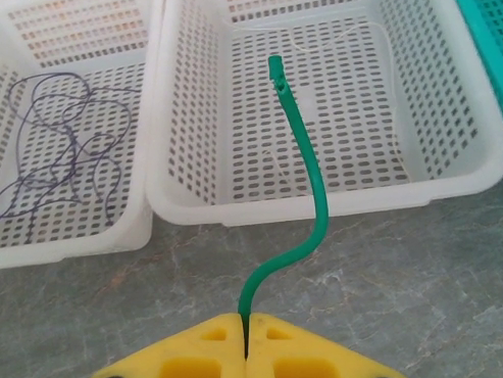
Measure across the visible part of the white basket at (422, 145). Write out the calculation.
True size ≈ 26.3 cm
Opposite edges: (157, 90), (480, 63)
Size in the image = √((480 - 157)² + (90 - 63)²) = 324 px
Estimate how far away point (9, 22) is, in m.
0.501
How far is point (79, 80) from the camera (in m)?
0.536
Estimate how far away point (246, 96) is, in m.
0.461
